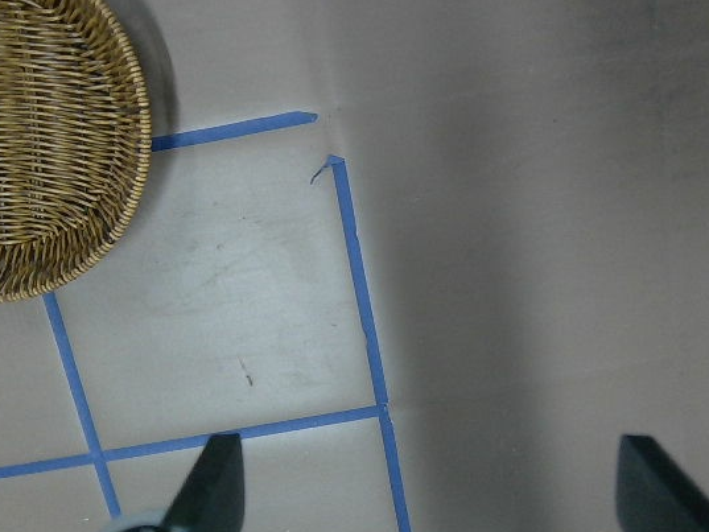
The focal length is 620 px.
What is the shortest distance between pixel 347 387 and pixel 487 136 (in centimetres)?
22.2

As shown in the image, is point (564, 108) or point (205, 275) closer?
point (564, 108)

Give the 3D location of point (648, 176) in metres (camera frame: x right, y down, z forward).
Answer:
(0.215, -0.065, 0.441)

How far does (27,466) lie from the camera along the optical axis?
52.2 centimetres

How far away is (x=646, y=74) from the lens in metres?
0.420

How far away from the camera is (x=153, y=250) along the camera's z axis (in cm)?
46.6

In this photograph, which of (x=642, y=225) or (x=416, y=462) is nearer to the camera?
(x=642, y=225)

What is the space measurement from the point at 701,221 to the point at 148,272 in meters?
0.416

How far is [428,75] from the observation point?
1.395 ft

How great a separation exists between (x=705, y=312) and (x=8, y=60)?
54.0 centimetres

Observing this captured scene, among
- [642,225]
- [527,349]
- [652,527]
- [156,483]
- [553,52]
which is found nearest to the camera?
[652,527]

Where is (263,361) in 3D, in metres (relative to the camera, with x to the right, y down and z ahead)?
(-0.072, 0.075, 0.490)

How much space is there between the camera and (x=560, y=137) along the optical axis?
435 mm

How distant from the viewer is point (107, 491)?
52.7 centimetres

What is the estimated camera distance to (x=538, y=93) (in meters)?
0.426

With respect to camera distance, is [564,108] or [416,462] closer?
[564,108]

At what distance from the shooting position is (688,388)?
19.24 inches

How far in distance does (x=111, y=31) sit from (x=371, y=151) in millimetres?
186

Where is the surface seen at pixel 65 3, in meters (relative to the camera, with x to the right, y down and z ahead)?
(-0.189, -0.172, 0.404)

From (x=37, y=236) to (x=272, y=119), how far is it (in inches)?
7.61

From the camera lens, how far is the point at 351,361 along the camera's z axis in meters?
0.488

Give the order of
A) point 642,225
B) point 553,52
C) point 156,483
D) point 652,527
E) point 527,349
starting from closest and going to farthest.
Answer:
point 652,527
point 553,52
point 642,225
point 527,349
point 156,483

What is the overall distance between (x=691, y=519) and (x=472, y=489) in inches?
17.32
